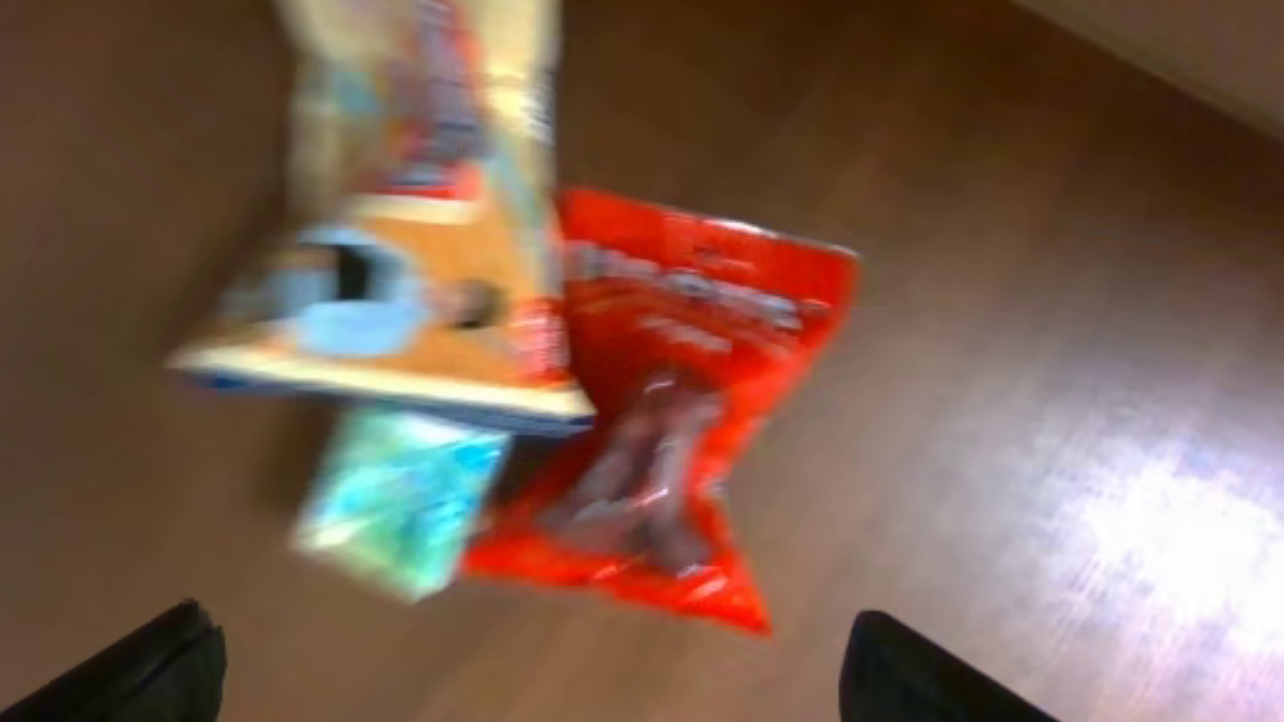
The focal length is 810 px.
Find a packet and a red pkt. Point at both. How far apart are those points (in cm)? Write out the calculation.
Packet: at (404, 480), depth ~ 29.1 cm
Red pkt: at (708, 300), depth ~ 31.5 cm
Offset across the image ~ 13.3 cm
Depth offset = 31.5 - 29.1 = 2.4 cm
Total distance = sqrt(offset across the image**2 + depth offset**2) = sqrt(13.3**2 + 2.4**2) = 13.5 cm
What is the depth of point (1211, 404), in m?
0.316
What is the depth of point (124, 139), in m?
0.359
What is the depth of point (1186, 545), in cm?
31.5
